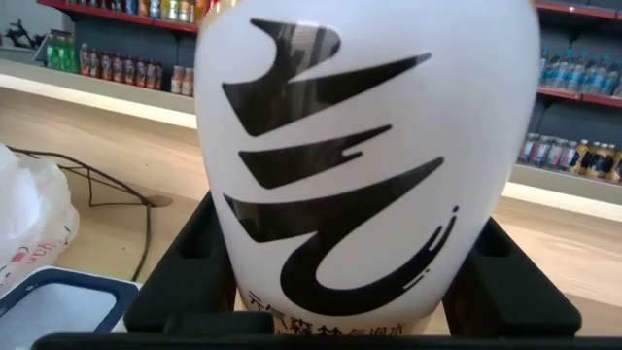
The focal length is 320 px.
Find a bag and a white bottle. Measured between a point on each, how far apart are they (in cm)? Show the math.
Bag: pixel (40, 219), depth ≈ 31.2 cm
White bottle: pixel (362, 118), depth ≈ 5.2 cm
Gap in the image plane ≈ 27.9 cm
Depth gap = 31.2 - 5.2 = 26.0 cm
Total distance = √(gap in the image plane² + depth gap²) = √(27.9² + 26.0²) = 38.1 cm
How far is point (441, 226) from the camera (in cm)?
6.3
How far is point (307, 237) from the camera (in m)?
0.063
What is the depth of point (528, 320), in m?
0.063
